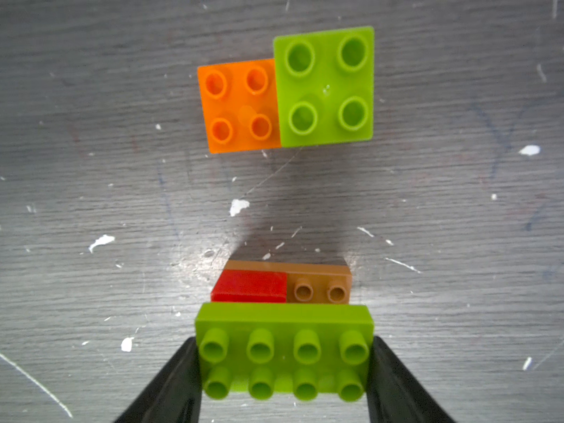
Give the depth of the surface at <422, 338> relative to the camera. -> around 12.7 centimeters
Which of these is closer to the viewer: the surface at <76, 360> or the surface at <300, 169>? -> the surface at <300, 169>
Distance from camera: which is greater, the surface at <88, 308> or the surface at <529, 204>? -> the surface at <88, 308>
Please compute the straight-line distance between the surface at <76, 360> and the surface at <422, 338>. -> around 20.4 centimeters
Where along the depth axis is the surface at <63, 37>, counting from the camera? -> around 10.3 centimeters
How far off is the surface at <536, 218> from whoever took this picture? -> around 10.7 centimeters
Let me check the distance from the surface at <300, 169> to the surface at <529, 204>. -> around 10.8 centimeters
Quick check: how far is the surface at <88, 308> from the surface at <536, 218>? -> around 23.7 centimeters
